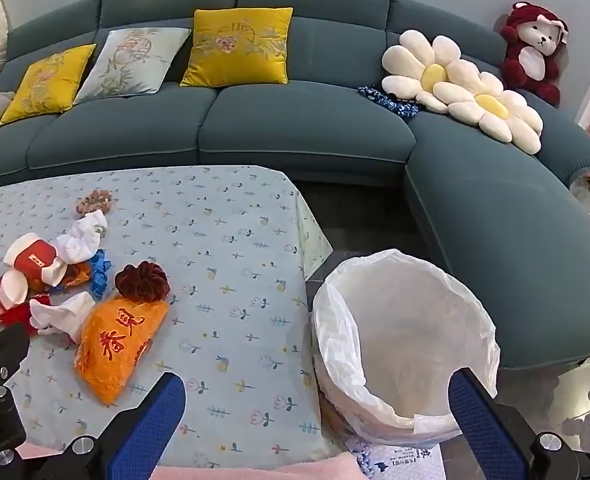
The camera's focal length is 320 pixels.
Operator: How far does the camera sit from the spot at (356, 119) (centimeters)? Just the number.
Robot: 102.0
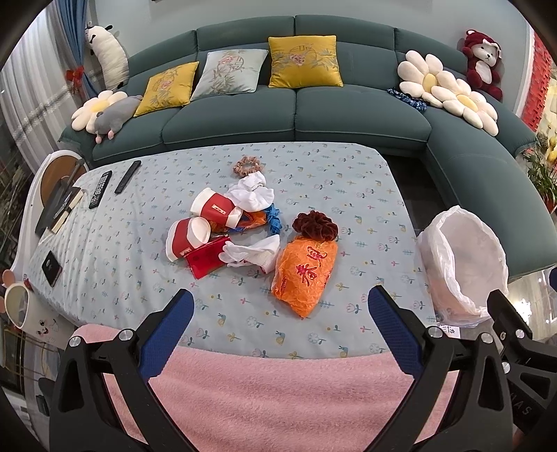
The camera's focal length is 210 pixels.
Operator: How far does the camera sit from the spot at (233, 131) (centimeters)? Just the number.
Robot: 92.6
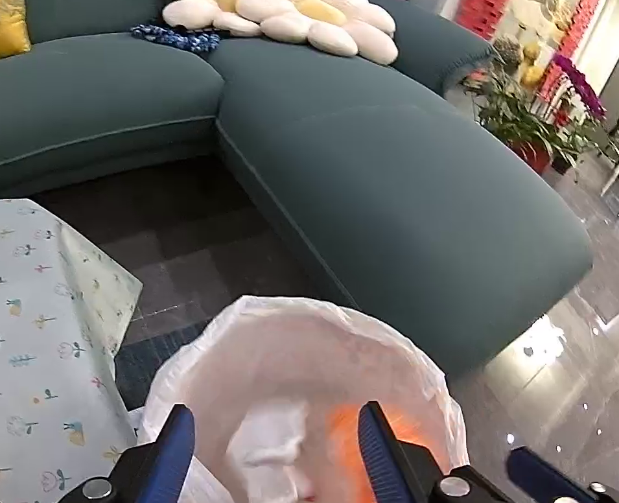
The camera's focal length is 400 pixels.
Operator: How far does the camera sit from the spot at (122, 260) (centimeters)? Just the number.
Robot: 88.8
